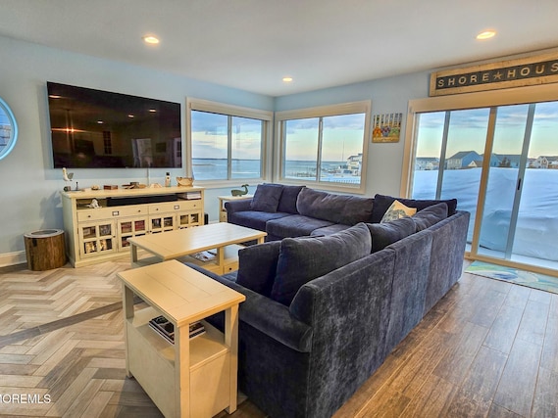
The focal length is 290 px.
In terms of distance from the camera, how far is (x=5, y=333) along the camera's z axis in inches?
78.2

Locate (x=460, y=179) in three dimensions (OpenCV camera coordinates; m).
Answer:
(2.44, -0.40, 4.04)

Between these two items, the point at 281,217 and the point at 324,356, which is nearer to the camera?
the point at 324,356

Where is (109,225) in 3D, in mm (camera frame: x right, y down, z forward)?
(-2064, 202, 3444)

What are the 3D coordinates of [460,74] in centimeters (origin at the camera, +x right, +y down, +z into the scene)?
(225, -167, 372)

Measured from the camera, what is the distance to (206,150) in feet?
16.7

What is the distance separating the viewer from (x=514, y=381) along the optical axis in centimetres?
179

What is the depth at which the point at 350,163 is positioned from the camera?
5.10 m

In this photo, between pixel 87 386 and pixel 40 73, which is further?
pixel 40 73

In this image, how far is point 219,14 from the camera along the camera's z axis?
2435mm

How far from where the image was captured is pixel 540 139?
11.4ft

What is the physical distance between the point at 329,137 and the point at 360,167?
2.91ft

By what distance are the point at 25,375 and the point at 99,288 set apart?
1.16m

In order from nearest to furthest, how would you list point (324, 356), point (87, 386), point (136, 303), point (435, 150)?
1. point (324, 356)
2. point (87, 386)
3. point (136, 303)
4. point (435, 150)

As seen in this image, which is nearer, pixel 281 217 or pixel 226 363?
pixel 226 363

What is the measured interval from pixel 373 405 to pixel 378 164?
12.0 ft

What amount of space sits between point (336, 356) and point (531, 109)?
152 inches

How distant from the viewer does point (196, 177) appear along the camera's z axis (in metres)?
4.99

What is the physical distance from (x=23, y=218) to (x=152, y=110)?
82.5 inches

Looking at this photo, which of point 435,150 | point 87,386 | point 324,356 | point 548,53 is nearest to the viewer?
point 324,356

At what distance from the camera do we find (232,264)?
2774 mm

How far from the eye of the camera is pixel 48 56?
3.22 meters

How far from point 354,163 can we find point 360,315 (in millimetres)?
3891
